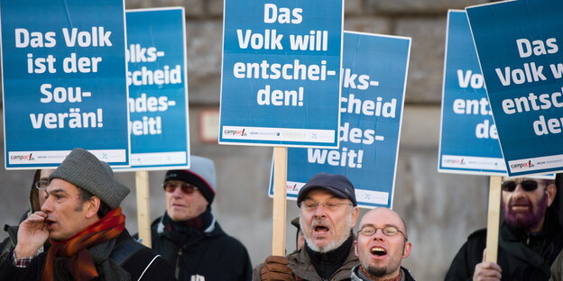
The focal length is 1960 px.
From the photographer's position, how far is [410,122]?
15437mm

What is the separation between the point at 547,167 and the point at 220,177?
694cm

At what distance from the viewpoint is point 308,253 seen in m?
8.55

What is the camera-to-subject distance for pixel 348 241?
8609 millimetres

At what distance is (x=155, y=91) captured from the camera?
35.4 feet

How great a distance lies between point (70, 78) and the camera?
9875 mm

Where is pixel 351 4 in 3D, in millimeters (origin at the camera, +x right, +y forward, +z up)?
(548, 15336, 1070)

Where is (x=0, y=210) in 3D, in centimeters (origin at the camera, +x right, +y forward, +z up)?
(-237, 1653, -59)

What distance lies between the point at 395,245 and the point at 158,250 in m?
3.45

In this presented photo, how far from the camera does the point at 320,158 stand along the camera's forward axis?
34.0 ft

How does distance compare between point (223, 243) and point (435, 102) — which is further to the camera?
point (435, 102)

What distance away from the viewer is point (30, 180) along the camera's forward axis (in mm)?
16484

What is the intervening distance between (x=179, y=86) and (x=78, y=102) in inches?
41.6

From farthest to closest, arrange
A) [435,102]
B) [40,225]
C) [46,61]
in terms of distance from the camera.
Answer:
1. [435,102]
2. [46,61]
3. [40,225]

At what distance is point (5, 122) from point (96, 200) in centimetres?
172

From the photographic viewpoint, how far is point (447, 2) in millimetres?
15109

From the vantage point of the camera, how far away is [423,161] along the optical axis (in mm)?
15406

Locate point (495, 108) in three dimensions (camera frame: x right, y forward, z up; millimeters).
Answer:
(1039, 9500, 155)

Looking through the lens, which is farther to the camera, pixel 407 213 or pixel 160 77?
pixel 407 213

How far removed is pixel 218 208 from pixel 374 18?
2091mm

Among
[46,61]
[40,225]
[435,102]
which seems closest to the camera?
[40,225]

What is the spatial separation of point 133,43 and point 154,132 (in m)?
0.55

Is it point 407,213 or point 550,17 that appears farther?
point 407,213
